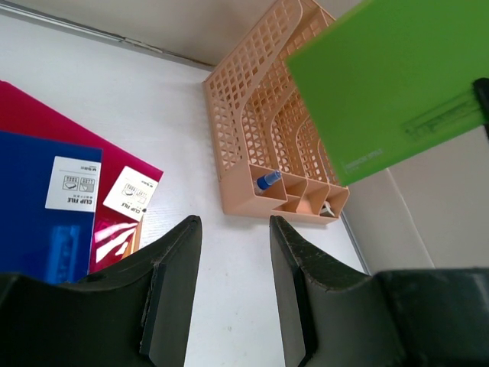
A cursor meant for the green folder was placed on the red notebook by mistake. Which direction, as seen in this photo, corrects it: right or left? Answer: right
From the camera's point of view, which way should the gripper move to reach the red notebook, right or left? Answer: left
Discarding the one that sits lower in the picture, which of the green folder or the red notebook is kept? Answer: the green folder
